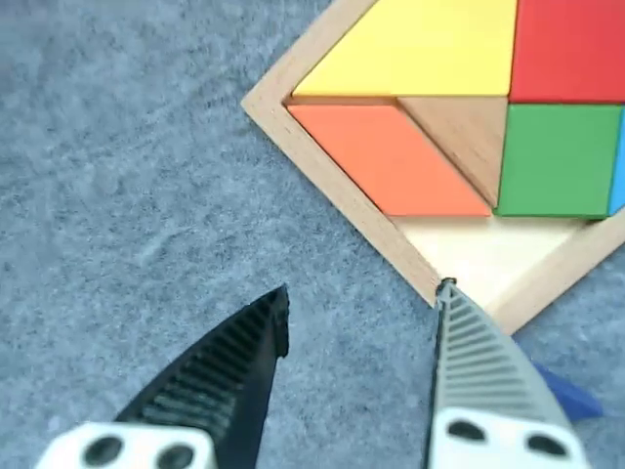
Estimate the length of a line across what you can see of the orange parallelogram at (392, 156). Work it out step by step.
Actual size: about 2.7 cm
Opposite edges: (360, 186), (421, 130)
Apparent size = sqrt((421 - 360)^2 + (186 - 130)^2) = 83 px
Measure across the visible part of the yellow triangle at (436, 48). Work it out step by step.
Actual size: about 5.5 cm
Opposite edges: (333, 48), (512, 48)
Apparent size = 512 - 333 = 179 px
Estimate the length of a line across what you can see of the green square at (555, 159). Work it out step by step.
Actual size: about 3.6 cm
Opposite edges: (503, 158), (616, 161)
Apparent size = sqrt((616 - 503)^2 + (161 - 158)^2) = 113 px
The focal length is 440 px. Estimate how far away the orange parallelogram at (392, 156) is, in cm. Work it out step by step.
Depth = focal length * actual size / apparent size = 440 * 2.7 / 83 = 14.3 cm
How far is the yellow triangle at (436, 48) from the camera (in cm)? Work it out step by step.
Depth = focal length * actual size / apparent size = 440 * 5.5 / 179 = 13.5 cm
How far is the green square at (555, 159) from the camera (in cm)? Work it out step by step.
Depth = focal length * actual size / apparent size = 440 * 3.6 / 113 = 14.0 cm
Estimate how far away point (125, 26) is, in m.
0.15
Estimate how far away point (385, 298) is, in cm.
16.3
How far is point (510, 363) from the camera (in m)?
0.09
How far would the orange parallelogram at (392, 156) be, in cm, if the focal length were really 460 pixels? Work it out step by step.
Depth = focal length * actual size / apparent size = 460 * 2.7 / 83 = 15.0 cm
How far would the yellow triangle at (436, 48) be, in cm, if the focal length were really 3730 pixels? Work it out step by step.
Depth = focal length * actual size / apparent size = 3730 * 5.5 / 179 = 114.6 cm
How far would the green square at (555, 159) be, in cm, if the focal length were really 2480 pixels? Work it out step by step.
Depth = focal length * actual size / apparent size = 2480 * 3.6 / 113 = 79.0 cm
